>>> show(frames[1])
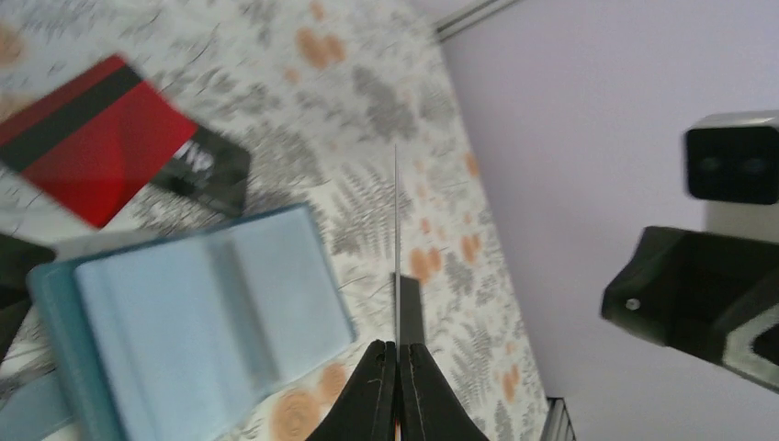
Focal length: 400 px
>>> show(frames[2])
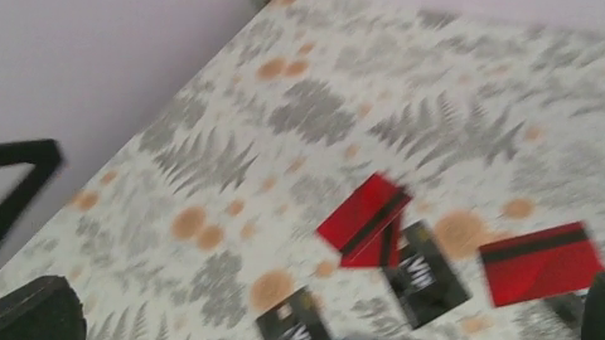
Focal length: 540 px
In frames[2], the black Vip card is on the right.
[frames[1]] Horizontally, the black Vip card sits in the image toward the left.
